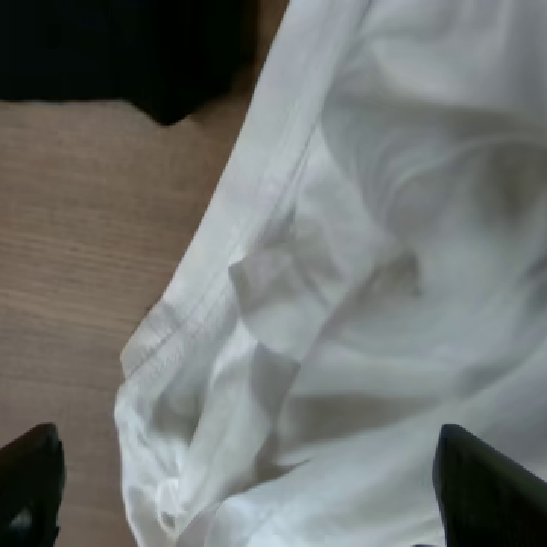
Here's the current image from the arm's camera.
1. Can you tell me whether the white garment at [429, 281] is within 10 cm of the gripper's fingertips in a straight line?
yes
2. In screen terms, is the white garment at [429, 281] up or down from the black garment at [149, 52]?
down
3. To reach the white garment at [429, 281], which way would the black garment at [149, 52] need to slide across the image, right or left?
right
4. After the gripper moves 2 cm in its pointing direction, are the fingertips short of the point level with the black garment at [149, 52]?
yes
